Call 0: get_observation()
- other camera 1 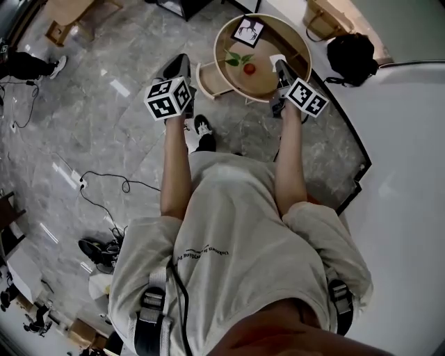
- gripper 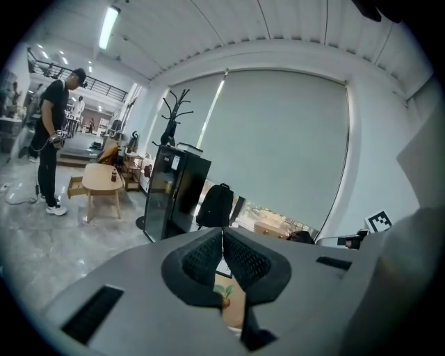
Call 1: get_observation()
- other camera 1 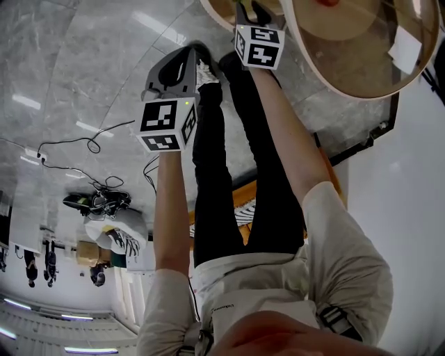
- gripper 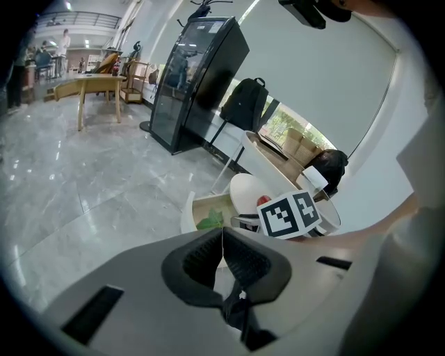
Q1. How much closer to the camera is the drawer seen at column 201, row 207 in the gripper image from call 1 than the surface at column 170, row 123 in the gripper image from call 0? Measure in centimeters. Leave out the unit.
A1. 56.7

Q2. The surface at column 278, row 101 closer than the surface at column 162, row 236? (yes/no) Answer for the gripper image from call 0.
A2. No.

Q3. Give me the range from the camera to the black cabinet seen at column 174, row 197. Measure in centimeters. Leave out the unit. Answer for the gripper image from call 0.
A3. 83.8

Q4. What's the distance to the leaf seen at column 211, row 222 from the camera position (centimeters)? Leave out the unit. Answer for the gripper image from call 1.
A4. 43.4

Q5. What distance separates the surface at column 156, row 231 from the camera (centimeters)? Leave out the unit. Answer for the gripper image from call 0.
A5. 92.2

